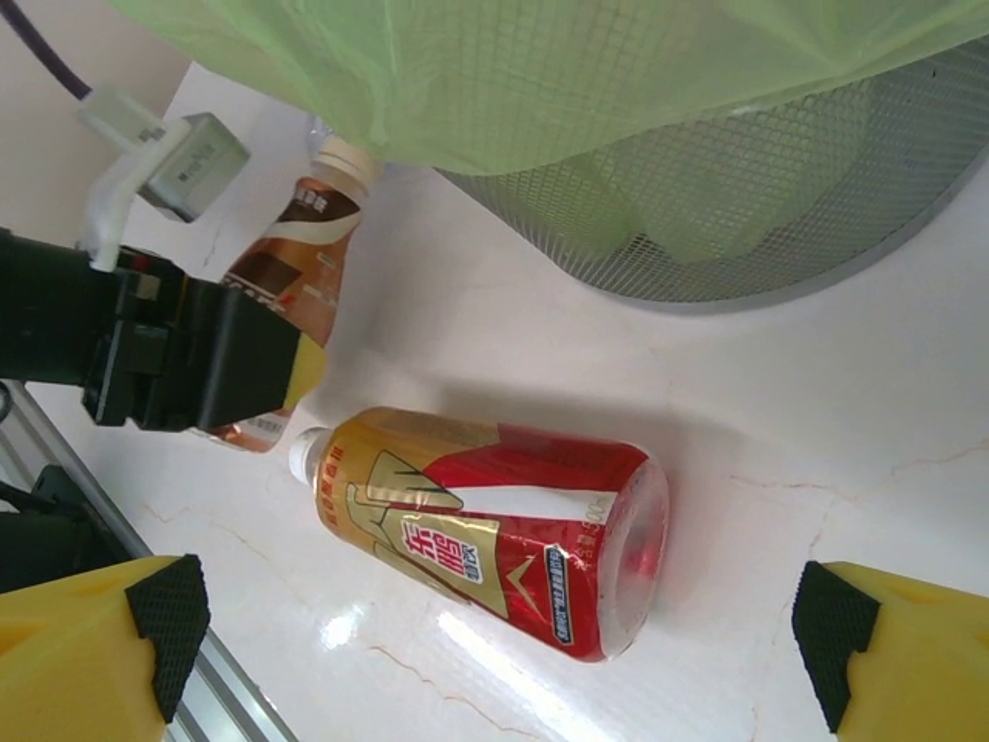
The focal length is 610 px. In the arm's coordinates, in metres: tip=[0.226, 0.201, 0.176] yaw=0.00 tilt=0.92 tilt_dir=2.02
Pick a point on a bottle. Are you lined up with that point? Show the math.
Bottle: pixel (495, 534)
Where the gripper would land if lowered vertically: (715, 586)
Error right in the image ≈ -0.056 m
Error up in the image ≈ 0.016 m
Image right, in the arm's axes = (cos(yaw), sin(yaw)) = (cos(0.00), sin(0.00)) = (1.000, 0.000)
Image up, in the arm's axes = (-sin(yaw), cos(yaw)) = (0.000, 1.000)
Move = error right · image right + error up · image up = -0.056 · (1.000, 0.000) + 0.016 · (0.000, 1.000) = (-0.056, 0.016) m
Goal = tip + move = (0.226, 0.201) + (-0.056, 0.016) = (0.170, 0.217) m
Distance to move = √((-0.056)² + 0.016²) = 0.058 m
Lined up (within 0.02 m)? 0.058 ≥ 0.02, so no
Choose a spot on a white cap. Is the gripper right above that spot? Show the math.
White cap: pixel (343, 159)
Where the gripper would land if lowered vertically: (715, 586)
Error right in the image ≈ -0.147 m
Error up in the image ≈ 0.204 m
Image right, in the arm's axes = (cos(yaw), sin(yaw)) = (cos(0.00), sin(0.00)) = (1.000, 0.000)
Image up, in the arm's axes = (-sin(yaw), cos(yaw)) = (0.000, 1.000)
Move = error right · image right + error up · image up = -0.147 · (1.000, 0.000) + 0.204 · (0.000, 1.000) = (-0.147, 0.204) m
Goal = tip + move = (0.226, 0.201) + (-0.147, 0.204) = (0.079, 0.405) m
Distance to move = √((-0.147)² + 0.204²) = 0.251 m
Lined up (within 0.02 m)? 0.251 ≥ 0.02, so no
